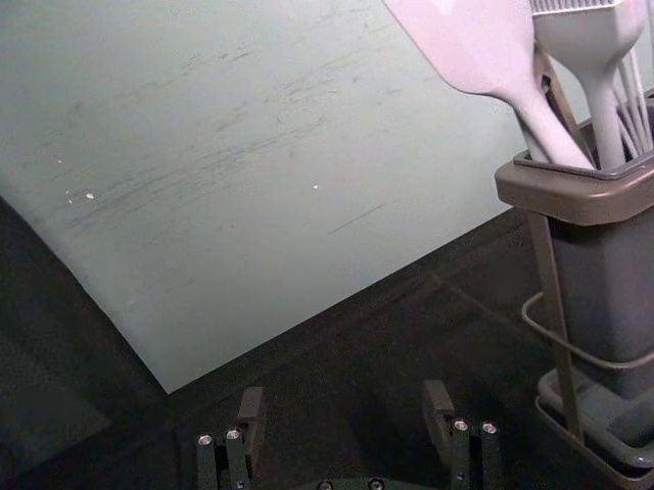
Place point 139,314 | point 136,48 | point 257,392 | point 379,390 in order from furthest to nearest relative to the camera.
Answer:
point 139,314, point 136,48, point 379,390, point 257,392

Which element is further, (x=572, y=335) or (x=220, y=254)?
(x=220, y=254)

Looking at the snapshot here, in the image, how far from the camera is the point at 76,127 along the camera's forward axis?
22.13 inches

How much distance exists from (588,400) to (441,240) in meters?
0.616

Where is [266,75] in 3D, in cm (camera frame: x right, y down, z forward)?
(-9.7, -25.5, 62.3)

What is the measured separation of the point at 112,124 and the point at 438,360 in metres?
0.542

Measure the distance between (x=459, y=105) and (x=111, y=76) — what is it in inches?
22.70

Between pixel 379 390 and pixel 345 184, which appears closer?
pixel 379 390

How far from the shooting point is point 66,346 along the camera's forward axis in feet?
1.879

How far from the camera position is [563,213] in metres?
0.147

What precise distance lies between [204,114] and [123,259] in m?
0.262

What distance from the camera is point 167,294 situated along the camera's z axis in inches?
26.50

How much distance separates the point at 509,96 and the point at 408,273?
28.9cm

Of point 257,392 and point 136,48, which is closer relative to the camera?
point 257,392

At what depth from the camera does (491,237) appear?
0.431m

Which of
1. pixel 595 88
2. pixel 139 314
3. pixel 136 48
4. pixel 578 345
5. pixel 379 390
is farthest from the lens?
pixel 139 314

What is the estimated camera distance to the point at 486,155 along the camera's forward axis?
2.613 feet

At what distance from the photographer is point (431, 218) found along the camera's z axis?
800 millimetres

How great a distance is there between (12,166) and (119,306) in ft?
0.828

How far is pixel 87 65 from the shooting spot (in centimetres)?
54.6

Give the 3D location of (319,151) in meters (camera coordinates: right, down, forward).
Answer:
(-0.016, -0.149, 0.686)

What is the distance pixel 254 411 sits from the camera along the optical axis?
0.520ft

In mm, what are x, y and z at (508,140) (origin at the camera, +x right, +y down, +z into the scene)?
(359, -197, 801)
